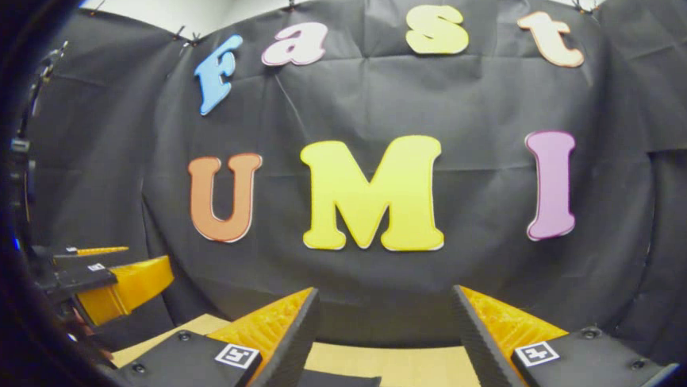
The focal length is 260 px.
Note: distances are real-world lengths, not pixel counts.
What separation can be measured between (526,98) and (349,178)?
55.6cm

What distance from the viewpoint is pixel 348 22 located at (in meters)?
0.693

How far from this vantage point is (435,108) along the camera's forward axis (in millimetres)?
588

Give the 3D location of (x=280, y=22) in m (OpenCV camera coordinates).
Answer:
(-0.283, -0.740, 0.755)

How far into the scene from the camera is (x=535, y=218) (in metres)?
0.487

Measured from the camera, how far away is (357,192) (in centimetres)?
62.1

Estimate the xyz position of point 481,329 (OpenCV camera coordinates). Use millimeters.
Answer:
(57, 69, 84)

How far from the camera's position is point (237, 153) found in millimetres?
715

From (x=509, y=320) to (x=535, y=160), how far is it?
0.593 meters

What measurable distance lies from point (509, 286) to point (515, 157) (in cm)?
37.8

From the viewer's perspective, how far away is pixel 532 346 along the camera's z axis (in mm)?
56

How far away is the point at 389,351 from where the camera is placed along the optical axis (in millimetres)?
600

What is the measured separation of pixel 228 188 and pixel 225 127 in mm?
228

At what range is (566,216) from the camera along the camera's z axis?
0.462 meters

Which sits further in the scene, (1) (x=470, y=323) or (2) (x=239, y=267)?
(2) (x=239, y=267)

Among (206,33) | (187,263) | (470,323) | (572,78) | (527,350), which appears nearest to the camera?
(527,350)

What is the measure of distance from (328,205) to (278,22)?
2.707 ft

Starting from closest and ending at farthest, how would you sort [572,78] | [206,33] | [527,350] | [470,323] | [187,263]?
[527,350] → [470,323] → [572,78] → [187,263] → [206,33]

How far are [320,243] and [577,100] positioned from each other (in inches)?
34.88

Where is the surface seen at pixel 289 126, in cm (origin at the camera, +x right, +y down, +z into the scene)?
(-15.5, -20.9, 68.0)

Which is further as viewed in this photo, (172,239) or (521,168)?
(172,239)

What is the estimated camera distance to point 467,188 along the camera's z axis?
1.783 ft
